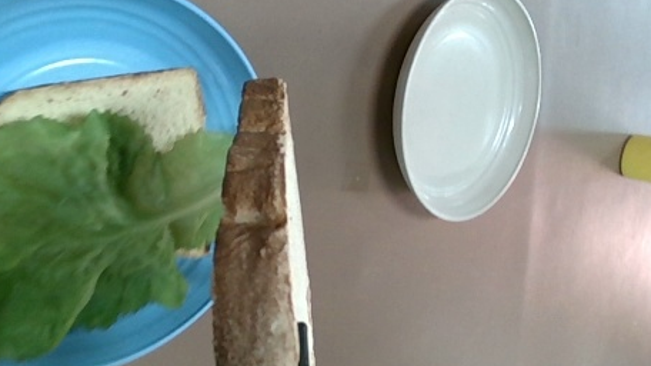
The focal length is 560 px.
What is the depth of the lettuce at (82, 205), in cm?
27.9
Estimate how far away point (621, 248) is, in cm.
83.3
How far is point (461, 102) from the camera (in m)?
0.49
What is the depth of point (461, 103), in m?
0.49
